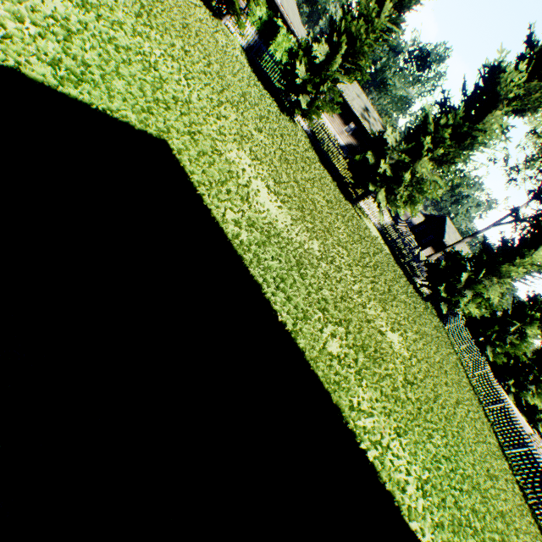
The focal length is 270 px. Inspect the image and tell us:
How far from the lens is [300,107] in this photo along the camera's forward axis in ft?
52.8

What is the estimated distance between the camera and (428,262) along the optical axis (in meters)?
20.3

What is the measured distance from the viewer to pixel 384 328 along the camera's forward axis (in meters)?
9.27

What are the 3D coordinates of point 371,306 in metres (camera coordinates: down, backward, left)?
(1.22, -9.16, -3.39)

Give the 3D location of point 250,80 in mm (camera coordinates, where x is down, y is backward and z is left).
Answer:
(-10157, -14414, 1104)

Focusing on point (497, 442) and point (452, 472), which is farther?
point (497, 442)

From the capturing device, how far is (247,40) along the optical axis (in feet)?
57.5

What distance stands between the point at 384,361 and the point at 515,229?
1186 inches

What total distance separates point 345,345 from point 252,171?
517 centimetres

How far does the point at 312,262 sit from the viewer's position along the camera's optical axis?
7.20 m

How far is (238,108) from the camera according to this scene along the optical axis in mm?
9570

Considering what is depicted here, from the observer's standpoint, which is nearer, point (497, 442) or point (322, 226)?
point (322, 226)

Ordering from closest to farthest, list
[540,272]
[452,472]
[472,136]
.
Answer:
[452,472] → [472,136] → [540,272]

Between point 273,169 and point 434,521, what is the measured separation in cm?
933

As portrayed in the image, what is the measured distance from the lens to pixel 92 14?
212 inches

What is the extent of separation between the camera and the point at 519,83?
13.2 m

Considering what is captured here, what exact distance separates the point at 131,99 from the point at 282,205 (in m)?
4.37

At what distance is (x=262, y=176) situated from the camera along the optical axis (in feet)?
26.1

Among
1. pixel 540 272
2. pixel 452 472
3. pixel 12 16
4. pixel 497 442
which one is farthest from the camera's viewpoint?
pixel 540 272

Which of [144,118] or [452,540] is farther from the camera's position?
[452,540]

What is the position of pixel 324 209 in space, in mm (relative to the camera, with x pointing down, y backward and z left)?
(-2630, -11609, -2304)

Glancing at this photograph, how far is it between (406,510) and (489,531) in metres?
4.40

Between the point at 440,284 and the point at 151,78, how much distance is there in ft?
66.9
